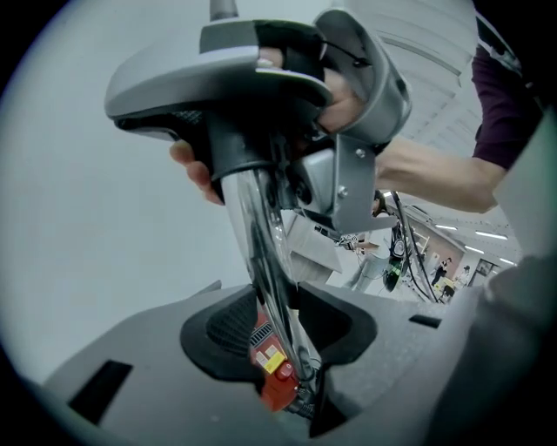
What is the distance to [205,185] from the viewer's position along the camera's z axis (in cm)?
9.6

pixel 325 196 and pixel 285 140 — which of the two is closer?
pixel 325 196

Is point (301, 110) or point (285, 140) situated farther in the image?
point (285, 140)

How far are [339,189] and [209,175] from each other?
0.095m

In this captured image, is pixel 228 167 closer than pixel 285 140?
Yes

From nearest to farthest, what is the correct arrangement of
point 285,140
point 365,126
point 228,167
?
1. point 365,126
2. point 228,167
3. point 285,140

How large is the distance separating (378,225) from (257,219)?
8.9 centimetres

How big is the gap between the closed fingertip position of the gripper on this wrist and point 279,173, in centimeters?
9.7

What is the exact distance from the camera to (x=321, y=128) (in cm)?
7.7

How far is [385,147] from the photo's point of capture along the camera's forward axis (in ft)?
0.214

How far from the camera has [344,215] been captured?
79mm

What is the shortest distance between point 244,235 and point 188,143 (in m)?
0.083

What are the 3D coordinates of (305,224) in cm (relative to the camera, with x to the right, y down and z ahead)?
(19.7, 1.6, 94.0)

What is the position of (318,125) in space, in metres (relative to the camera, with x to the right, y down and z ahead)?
(0.028, -0.067, 0.077)

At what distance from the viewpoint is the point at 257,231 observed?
74 millimetres

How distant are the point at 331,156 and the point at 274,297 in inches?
3.81

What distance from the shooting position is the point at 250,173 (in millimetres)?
81

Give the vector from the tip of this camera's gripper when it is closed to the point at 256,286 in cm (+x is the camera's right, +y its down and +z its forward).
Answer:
(-2.3, -1.0, -2.8)

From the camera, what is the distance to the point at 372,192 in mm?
77

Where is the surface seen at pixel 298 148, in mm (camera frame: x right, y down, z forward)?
(17, -62, 102)

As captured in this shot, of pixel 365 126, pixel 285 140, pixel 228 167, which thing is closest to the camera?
pixel 365 126

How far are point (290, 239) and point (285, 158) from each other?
2.962 ft

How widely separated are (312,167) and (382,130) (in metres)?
0.049

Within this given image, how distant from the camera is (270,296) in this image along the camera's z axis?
3.17 inches

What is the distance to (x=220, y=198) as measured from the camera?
0.346ft

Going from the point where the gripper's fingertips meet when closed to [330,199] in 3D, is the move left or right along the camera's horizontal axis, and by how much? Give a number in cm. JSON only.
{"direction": "right", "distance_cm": 2.4}
